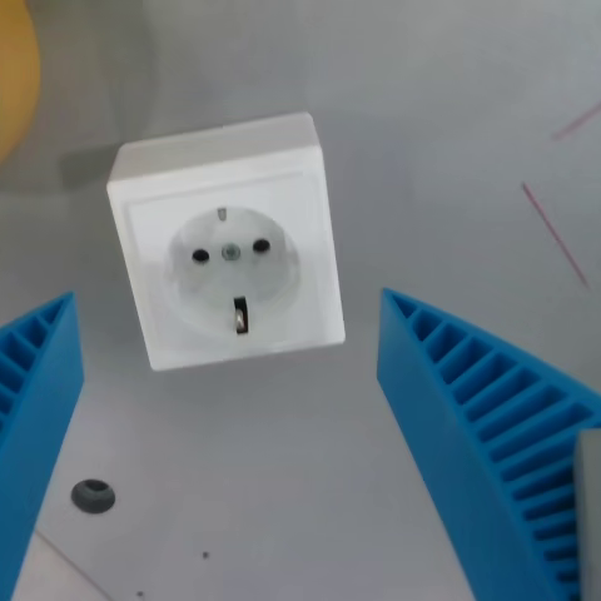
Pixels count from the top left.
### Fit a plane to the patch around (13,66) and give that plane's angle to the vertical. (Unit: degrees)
0

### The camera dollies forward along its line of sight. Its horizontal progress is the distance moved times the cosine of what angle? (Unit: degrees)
66

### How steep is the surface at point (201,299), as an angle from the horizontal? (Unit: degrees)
57

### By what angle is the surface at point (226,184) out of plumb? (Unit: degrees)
78

